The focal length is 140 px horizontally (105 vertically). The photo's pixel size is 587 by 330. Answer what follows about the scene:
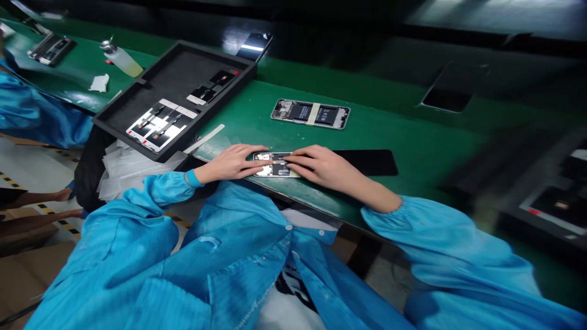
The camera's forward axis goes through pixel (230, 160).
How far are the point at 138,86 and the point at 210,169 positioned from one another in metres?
0.420

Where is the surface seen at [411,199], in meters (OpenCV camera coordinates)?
(0.291, 0.083, 0.230)

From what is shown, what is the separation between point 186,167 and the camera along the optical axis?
1.342ft

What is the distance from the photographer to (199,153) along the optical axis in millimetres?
379

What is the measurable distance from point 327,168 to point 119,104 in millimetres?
594

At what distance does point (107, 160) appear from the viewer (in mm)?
583

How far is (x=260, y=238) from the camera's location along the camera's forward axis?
1.000 ft

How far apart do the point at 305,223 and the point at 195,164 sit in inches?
17.12

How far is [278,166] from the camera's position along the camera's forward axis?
0.326m

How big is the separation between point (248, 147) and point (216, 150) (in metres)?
0.096

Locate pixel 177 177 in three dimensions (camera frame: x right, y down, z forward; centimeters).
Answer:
(-11.8, 4.9, 31.7)

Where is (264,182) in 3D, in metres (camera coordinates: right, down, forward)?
(0.077, 0.065, 0.333)

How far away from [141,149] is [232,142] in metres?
0.238

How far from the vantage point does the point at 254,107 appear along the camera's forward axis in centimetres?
38.6

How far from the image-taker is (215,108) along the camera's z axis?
40.4cm

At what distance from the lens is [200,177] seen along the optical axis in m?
0.311

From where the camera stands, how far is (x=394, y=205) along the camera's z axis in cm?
22.2
